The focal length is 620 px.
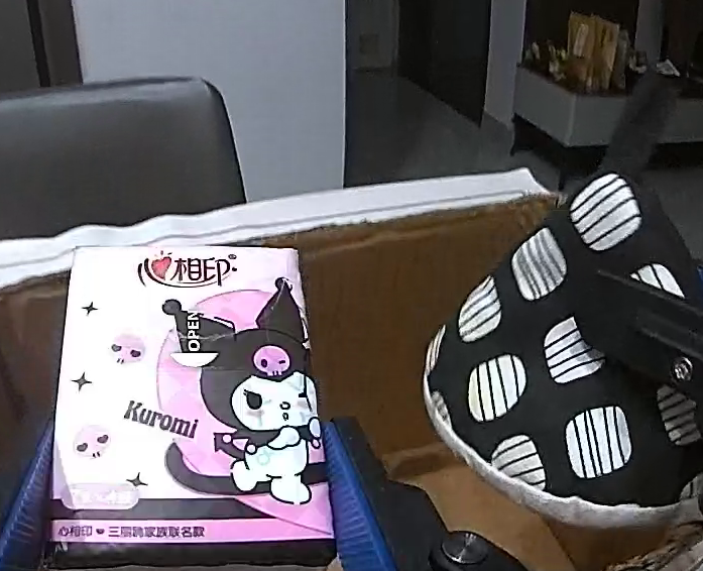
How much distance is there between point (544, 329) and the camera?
153 millimetres

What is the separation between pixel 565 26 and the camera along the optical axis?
2365 mm

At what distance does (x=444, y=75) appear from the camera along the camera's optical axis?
3.10m

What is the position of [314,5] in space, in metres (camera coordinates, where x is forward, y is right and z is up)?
(1.260, -0.057, 0.607)

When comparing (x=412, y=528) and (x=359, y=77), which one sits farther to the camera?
(x=359, y=77)

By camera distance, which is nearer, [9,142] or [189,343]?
[189,343]

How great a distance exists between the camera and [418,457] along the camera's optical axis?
30.9cm

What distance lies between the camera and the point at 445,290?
25.3cm

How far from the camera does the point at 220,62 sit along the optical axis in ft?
4.11

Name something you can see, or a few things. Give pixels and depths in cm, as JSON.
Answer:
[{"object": "tissue pack", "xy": [191, 394], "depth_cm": 11.1}]

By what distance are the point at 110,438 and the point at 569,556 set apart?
0.26m

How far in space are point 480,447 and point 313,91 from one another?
130.8 centimetres

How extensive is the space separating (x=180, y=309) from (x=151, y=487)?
0.04 m

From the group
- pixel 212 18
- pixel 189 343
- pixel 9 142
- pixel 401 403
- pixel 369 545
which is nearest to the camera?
pixel 369 545

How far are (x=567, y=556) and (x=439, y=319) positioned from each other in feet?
0.47

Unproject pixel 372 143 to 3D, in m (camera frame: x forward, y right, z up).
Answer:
(2.626, 0.104, 0.601)

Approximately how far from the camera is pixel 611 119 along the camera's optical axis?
2.18 m

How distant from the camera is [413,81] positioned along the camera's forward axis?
3.43 metres
